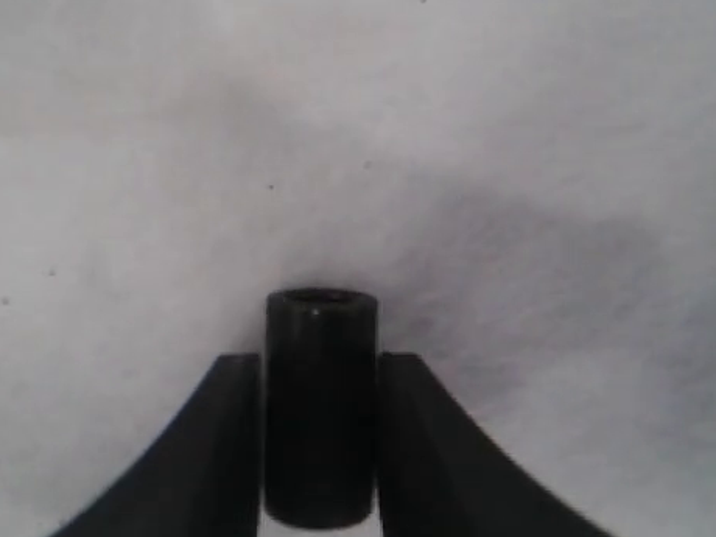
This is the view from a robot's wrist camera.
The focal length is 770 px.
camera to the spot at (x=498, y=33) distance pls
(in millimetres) I'd estimate 125mm.
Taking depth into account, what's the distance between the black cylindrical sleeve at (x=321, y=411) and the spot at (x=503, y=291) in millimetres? I get 40mm.
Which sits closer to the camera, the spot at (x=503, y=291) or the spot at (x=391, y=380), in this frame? The spot at (x=391, y=380) is nearer the lens.
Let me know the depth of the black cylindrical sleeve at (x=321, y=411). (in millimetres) About 111mm from the camera.
